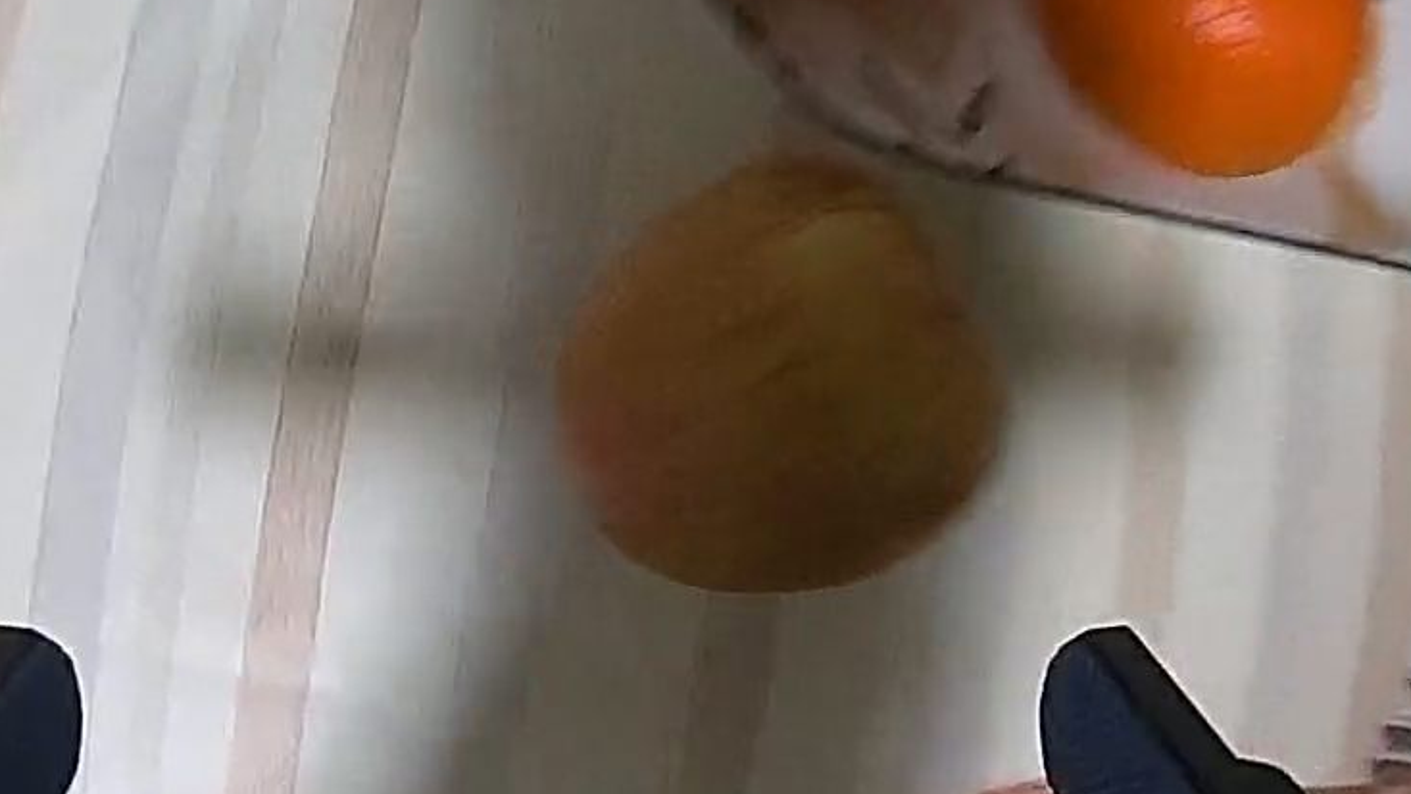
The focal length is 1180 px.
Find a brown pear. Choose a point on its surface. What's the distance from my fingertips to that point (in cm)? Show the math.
Where the fingertips would meet: pixel (551, 598), depth ≈ 13.1 cm
Brown pear: pixel (779, 375), depth ≈ 15.3 cm
Forward = object depth - fingertip depth = 15.3 - 13.1 = 2.2 cm
Right of the fingertips ≈ 3.0 cm
Down from the fingertips ≈ -2.4 cm
Straight-line distance = sqrt(forward^2 + right^2 + down^2) = sqrt(2.2^2 + 3.0^2 + (-2.4)^2) = 4.4 cm
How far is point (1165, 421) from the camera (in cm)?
20.6
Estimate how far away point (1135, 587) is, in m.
0.201
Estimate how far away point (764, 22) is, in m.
0.191
